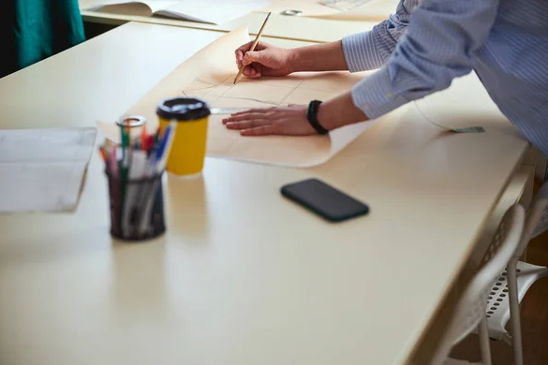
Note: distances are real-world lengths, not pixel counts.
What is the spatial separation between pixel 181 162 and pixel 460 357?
29.9 inches

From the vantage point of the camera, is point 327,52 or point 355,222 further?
point 327,52

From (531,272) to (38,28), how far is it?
4.54 ft

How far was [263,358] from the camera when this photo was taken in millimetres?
766

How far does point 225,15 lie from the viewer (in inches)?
82.3

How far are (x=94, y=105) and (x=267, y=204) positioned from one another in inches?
21.1

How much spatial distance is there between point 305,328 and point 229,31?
1276 mm

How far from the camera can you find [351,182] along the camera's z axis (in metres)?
1.14

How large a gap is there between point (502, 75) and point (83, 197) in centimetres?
70

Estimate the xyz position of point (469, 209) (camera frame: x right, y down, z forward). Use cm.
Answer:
(28, 4, 107)

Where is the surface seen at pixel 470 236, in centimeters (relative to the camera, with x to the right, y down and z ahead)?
(26, 7, 100)

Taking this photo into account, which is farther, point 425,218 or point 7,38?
point 7,38

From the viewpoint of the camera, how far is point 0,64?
6.49 feet

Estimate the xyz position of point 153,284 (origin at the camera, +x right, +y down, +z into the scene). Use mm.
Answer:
(-142, 119, 886)

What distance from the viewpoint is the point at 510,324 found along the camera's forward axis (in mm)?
1571

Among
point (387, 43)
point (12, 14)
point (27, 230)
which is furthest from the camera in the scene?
point (12, 14)

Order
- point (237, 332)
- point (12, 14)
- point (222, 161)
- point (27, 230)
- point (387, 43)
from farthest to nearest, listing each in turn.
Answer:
point (12, 14) > point (387, 43) > point (222, 161) > point (27, 230) > point (237, 332)

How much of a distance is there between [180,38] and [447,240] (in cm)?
111

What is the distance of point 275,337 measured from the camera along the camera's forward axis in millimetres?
797

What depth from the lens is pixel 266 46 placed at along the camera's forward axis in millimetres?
1625

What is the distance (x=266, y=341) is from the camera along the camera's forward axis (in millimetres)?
792

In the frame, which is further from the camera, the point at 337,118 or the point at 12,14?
the point at 12,14

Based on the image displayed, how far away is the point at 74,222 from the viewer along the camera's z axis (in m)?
1.03
